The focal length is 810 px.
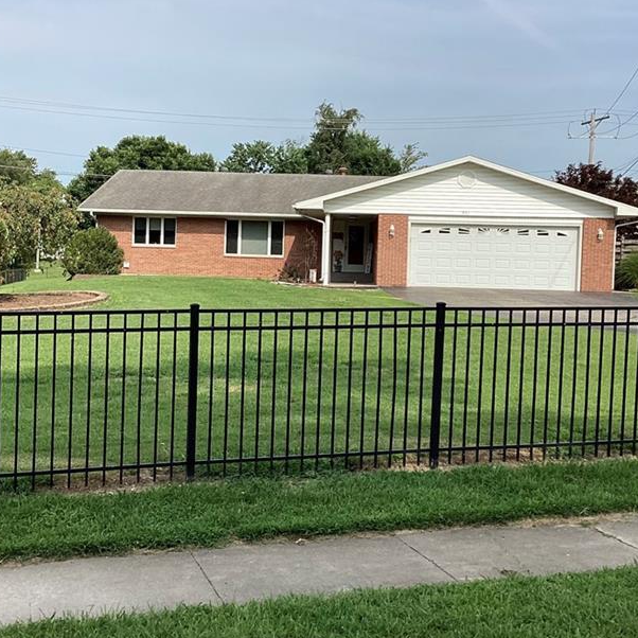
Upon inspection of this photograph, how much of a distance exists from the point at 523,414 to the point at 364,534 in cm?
389

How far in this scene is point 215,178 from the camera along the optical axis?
3409 centimetres

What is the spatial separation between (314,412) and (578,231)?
21.9 meters

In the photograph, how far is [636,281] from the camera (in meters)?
29.2

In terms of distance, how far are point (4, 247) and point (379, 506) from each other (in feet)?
44.1

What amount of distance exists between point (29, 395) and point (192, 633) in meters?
5.49

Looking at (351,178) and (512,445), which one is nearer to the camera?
(512,445)

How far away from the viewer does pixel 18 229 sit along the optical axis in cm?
1690

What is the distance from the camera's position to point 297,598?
156 inches

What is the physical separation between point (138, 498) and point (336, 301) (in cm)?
1447

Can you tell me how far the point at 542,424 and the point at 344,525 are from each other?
365cm

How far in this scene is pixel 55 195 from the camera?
59.8ft

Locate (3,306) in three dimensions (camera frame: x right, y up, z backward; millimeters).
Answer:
(-6316, 244, -15955)

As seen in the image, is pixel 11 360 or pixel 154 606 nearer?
pixel 154 606

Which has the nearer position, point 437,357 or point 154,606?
point 154,606

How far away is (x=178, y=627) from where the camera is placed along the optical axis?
3.55 m

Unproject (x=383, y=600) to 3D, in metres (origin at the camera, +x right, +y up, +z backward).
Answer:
(0.31, -1.36, -3.93)

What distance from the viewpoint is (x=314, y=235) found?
30.5 meters

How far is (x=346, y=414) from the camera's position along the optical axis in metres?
8.05

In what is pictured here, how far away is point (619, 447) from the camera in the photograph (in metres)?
7.25

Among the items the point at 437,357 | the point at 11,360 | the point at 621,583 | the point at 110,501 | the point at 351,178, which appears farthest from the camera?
the point at 351,178

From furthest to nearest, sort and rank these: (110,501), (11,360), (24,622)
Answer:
(11,360)
(110,501)
(24,622)

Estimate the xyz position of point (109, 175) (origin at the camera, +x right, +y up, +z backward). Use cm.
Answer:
(-1577, 1082, -6007)
